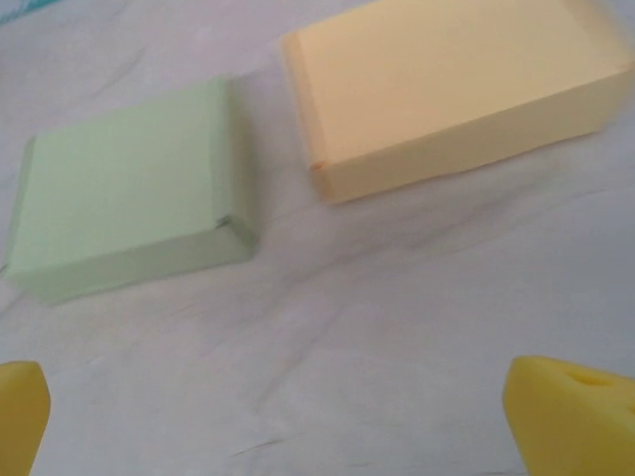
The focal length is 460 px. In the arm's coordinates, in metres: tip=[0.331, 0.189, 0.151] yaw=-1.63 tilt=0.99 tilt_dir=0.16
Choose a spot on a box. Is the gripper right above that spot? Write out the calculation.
Box: pixel (496, 60)
Going straight down, the gripper lands at: (371, 423)
Offset right in the picture ≈ 0.085 m
Offset up in the picture ≈ 0.156 m
Picture right, in the arm's axes = (cos(yaw), sin(yaw)) = (cos(-1.63), sin(-1.63)) = (-0.059, -0.998)
Picture up, in the arm's axes = (-sin(yaw), cos(yaw)) = (0.998, -0.059)
Move = offset right × picture right + offset up × picture up = 0.085 × (-0.059, -0.998) + 0.156 × (0.998, -0.059) = (0.151, -0.094) m
Goal = tip + move = (0.331, 0.189) + (0.151, -0.094) = (0.482, 0.095) m
Length of the move = √(0.151² + (-0.094)²) = 0.178 m
Lined up (within 0.02 m)? 0.178 ≥ 0.02, so no
